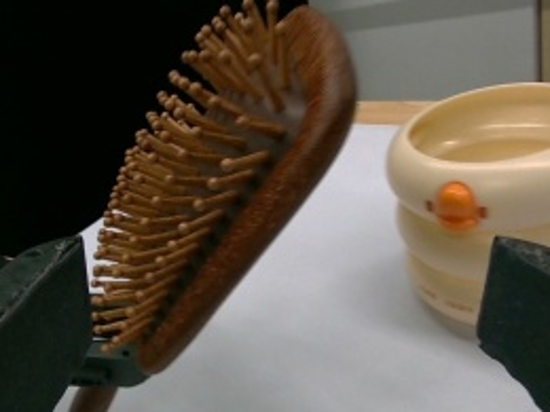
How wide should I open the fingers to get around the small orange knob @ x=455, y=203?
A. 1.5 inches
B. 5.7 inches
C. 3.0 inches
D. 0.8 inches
D
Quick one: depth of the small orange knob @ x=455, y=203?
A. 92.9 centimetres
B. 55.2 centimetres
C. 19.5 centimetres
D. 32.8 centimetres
C
